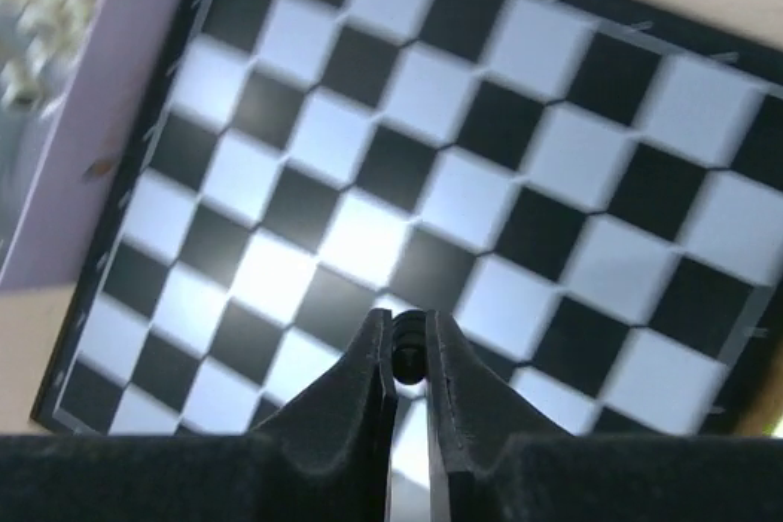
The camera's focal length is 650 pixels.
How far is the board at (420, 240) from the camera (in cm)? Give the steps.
Physical size ≈ 27.7 cm
Edges: (133, 141), (768, 361)
Apparent size = sqrt((768 - 133)^2 + (361 - 141)^2) = 672 px
Depth = focal length * physical size / apparent size = 650 * 27.7 / 672 = 26.8 cm
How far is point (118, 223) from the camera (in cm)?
29.8
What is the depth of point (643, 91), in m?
0.233
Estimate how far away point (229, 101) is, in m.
0.280
